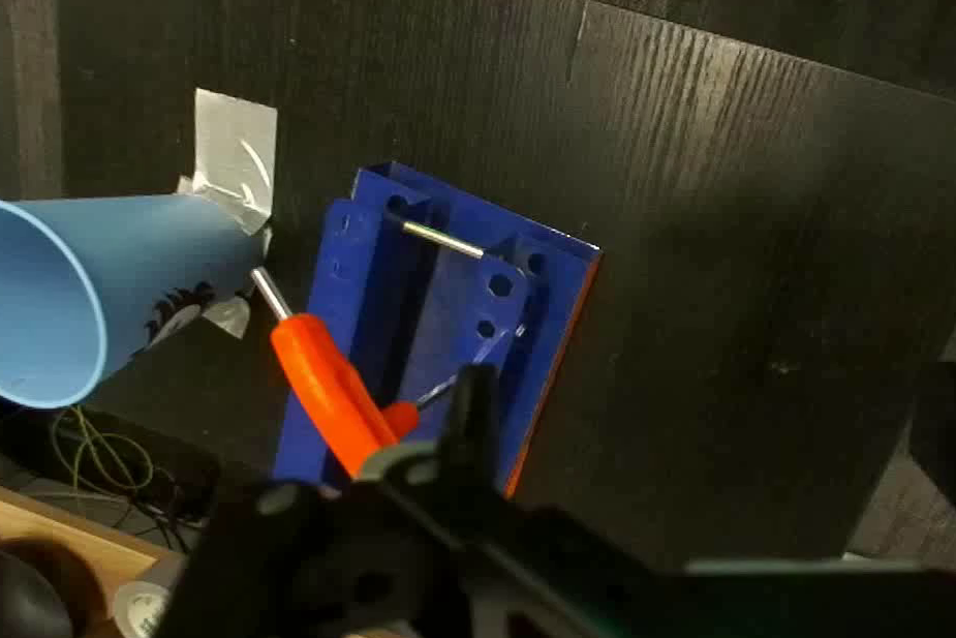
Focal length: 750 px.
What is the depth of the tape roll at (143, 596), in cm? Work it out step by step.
True span ≈ 9.9 cm
Edge pixels: (124, 637), (157, 562)
Apparent span = √((157 − 124)² + (637 − 562)²) = 82 px
Distance = focal length × true span ÷ apparent span = 750 × 9.9 ÷ 82 = 90.5 cm
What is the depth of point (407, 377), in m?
0.423
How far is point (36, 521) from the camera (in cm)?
93.9
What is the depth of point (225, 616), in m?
0.087
